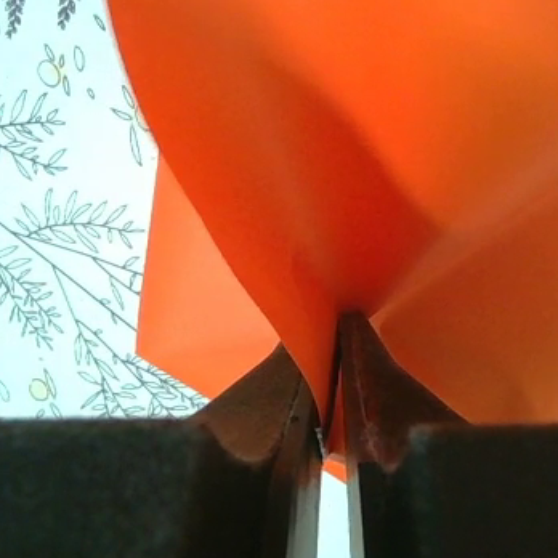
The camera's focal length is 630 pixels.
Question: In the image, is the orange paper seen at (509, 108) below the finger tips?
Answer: No.

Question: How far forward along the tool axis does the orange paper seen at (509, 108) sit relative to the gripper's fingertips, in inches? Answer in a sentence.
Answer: Counting only the direction the gripper points, the orange paper seen at (509, 108) is ahead of the jaw tips by 1.4 inches.

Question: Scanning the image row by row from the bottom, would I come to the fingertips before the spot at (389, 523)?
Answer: No.

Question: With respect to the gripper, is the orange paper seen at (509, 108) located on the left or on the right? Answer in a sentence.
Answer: Aligning the TCP with the orange paper seen at (509, 108) requires a shift to the right.

